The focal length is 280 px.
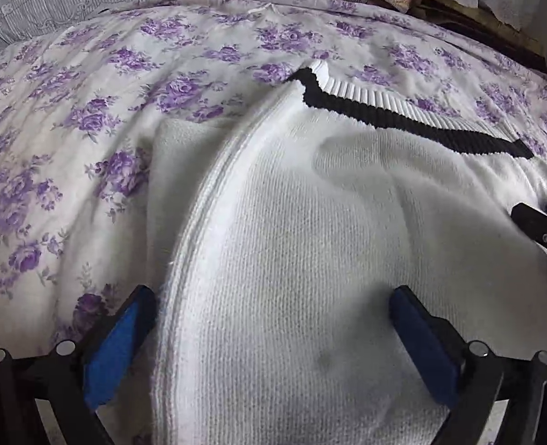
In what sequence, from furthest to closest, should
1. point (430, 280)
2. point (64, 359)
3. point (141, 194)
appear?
point (141, 194) → point (430, 280) → point (64, 359)

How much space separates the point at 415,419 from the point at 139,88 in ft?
0.968

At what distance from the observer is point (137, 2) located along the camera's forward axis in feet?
1.149

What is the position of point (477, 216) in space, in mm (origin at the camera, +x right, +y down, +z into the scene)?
(112, -2, 125)

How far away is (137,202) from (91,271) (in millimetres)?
47

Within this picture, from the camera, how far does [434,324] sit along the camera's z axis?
3.07 inches

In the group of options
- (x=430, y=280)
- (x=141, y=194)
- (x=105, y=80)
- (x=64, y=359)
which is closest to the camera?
(x=64, y=359)

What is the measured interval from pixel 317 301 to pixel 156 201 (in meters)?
0.090

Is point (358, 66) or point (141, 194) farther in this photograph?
point (358, 66)

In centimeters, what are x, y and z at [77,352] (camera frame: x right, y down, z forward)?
(-5.8, 4.0, 6.2)

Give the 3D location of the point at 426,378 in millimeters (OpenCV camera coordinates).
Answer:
(49, 51, 71)

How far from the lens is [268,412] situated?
8.0 cm

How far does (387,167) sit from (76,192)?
18.6cm

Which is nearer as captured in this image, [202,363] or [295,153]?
[202,363]

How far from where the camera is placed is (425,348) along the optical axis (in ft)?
0.247

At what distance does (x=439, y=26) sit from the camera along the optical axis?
15.89 inches

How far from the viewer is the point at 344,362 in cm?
9.2

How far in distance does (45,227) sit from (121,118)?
0.353 feet

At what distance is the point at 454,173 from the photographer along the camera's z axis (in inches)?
5.59

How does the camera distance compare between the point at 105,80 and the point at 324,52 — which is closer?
the point at 105,80

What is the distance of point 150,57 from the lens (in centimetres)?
24.5

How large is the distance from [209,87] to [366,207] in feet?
0.568

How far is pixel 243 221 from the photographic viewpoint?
0.390ft
